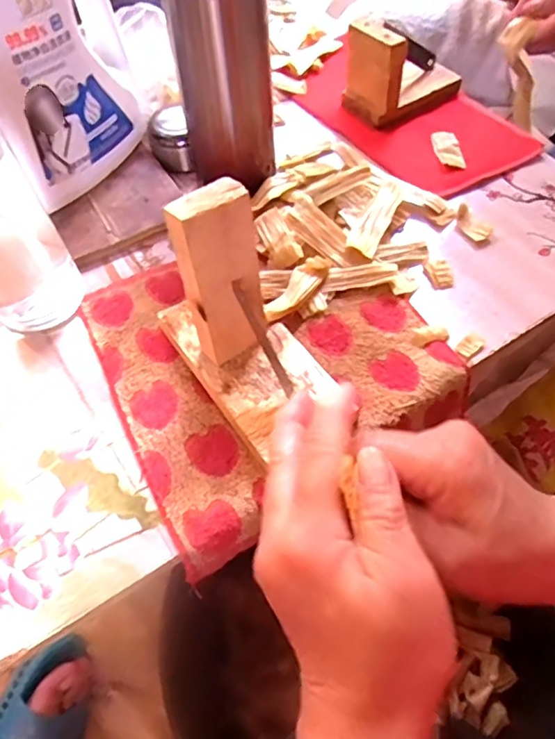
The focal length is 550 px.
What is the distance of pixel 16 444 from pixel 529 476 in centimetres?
45.5

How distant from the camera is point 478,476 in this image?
231 mm

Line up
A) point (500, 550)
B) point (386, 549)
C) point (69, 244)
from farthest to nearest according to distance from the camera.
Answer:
point (69, 244) > point (500, 550) > point (386, 549)

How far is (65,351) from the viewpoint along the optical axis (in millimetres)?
411

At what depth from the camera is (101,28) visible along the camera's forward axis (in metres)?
0.457

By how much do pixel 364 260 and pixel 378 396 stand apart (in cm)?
11.8

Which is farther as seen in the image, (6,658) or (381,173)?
(381,173)

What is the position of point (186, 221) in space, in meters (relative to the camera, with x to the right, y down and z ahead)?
(-0.047, -0.076, 0.284)

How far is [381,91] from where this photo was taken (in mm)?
515

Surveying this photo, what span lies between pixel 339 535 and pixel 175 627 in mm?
254

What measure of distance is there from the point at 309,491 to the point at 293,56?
544mm

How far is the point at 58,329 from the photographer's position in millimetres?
421

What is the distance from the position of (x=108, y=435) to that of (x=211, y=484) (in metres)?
0.081

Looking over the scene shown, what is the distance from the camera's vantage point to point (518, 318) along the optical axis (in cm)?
41.4

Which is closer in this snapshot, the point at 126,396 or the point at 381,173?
the point at 126,396

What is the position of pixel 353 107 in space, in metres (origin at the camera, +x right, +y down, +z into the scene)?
(0.076, -0.262, 0.547)

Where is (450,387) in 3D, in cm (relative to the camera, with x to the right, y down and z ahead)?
(12.1, 1.2, 38.3)

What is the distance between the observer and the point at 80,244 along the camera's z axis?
453 millimetres

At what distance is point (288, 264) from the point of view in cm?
43.1

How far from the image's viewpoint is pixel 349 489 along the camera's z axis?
0.714 ft

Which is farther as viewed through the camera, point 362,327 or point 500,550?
point 362,327

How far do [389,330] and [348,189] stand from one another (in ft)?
0.457

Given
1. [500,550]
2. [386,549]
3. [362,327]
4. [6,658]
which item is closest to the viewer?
[386,549]
